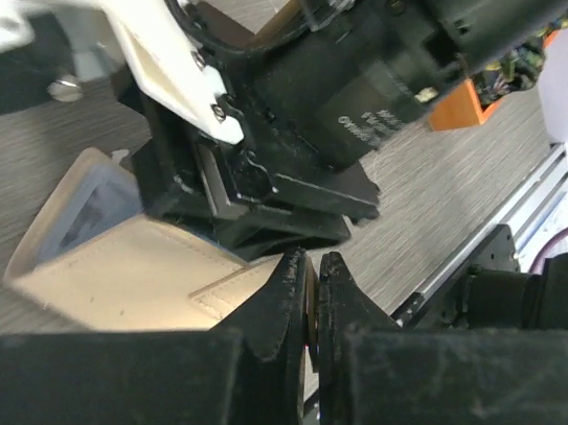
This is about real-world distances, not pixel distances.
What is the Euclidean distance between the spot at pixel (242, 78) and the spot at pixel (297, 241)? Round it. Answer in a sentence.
The spot at pixel (242, 78) and the spot at pixel (297, 241) are 0.07 metres apart.
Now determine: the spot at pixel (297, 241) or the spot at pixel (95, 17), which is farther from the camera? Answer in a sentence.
Between the spot at pixel (297, 241) and the spot at pixel (95, 17), the one lying at greater depth is the spot at pixel (297, 241).
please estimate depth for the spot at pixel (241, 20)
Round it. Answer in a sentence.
The distance from the camera to the spot at pixel (241, 20) comes out to 0.27 metres.
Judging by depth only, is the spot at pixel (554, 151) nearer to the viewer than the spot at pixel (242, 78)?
No.
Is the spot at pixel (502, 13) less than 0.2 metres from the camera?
Yes.
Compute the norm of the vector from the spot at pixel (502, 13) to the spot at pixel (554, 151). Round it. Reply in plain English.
Straight-line distance, the spot at pixel (502, 13) to the spot at pixel (554, 151): 0.54 metres.
